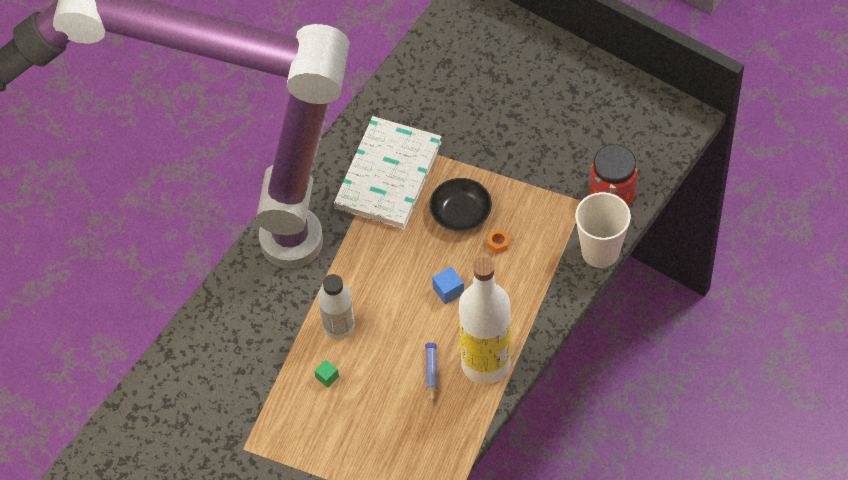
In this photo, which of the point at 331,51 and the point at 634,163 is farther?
the point at 634,163

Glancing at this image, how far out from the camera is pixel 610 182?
11.720ft

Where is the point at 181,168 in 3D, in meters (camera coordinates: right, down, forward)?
(-0.473, -0.140, 4.441)

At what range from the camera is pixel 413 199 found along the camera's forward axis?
364.8 centimetres

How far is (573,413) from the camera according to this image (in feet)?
13.60

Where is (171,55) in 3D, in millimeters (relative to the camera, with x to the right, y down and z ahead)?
(-508, -371, 4577)

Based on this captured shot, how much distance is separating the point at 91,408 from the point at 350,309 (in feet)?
2.88

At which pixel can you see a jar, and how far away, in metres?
[614, 172], 3.570 metres

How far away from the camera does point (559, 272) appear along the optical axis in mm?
3593

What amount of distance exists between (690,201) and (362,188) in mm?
672

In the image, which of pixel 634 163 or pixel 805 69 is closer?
pixel 634 163

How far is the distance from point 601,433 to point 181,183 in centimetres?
96.5

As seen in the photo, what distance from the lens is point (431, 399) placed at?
3476mm

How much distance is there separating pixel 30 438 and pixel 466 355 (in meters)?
1.08

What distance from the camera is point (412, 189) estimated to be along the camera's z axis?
11.998 ft

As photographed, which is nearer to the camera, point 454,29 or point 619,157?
point 619,157

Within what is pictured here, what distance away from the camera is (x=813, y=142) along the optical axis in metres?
4.42

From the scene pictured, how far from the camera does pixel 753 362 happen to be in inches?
164.80
